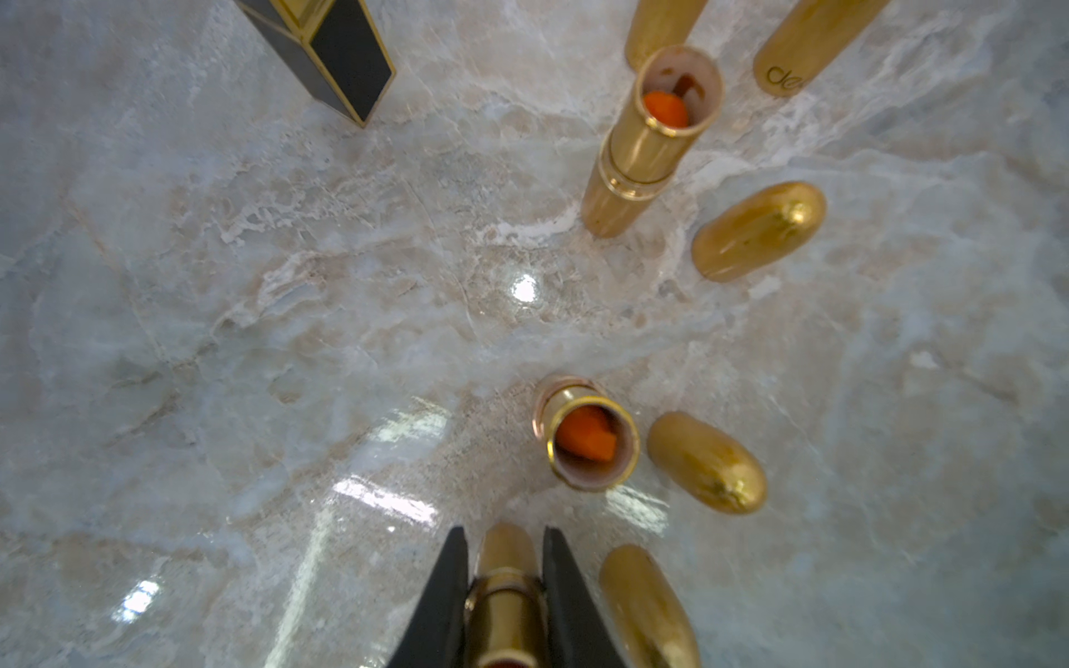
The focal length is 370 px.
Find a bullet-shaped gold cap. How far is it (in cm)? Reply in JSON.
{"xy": [696, 453], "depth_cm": 9.8}
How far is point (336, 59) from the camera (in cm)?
10.8
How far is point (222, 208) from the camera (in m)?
0.13
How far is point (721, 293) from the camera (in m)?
0.13
